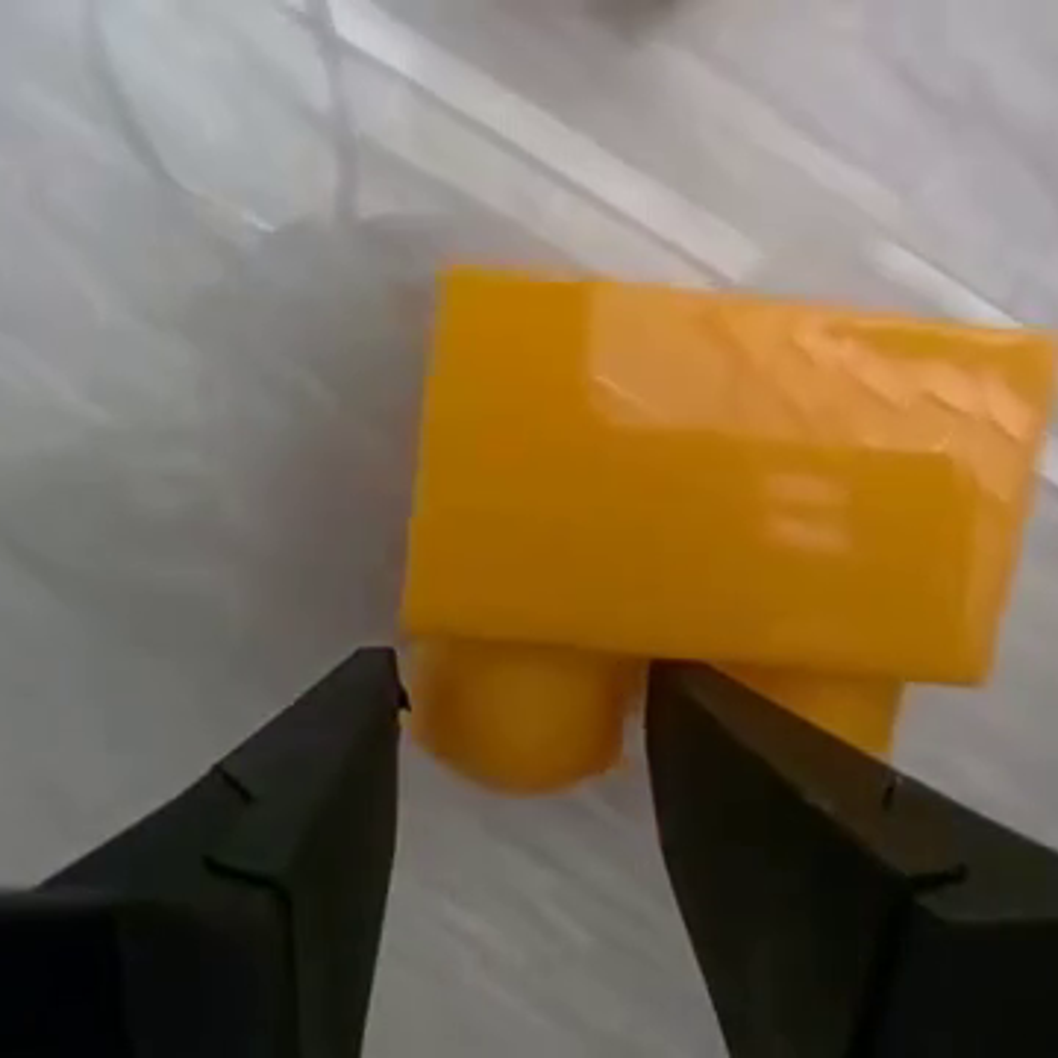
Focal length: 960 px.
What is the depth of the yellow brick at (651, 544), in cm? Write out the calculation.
Physical size: about 6.1 cm
Edges: (413, 520), (1009, 582)
Apparent size = sqrt((1009 - 413)^2 + (582 - 520)^2) = 599 px
Distance = focal length * physical size / apparent size = 960 * 6.1 / 599 = 9.8 cm
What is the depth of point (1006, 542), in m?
0.097
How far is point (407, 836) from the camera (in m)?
0.142
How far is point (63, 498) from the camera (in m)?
0.132
